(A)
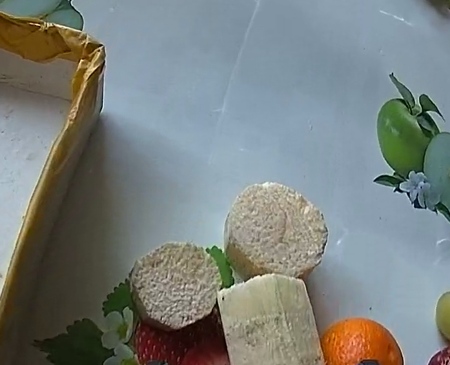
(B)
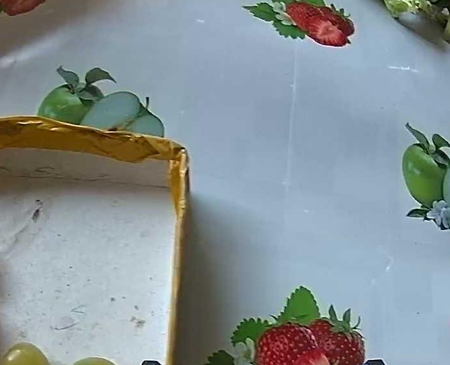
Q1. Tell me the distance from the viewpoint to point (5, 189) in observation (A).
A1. 14 cm

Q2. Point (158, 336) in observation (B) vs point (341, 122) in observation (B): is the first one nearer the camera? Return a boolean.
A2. True

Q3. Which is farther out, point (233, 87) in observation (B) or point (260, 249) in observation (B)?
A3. Point (233, 87) in observation (B)

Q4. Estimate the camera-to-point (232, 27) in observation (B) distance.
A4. 29 cm

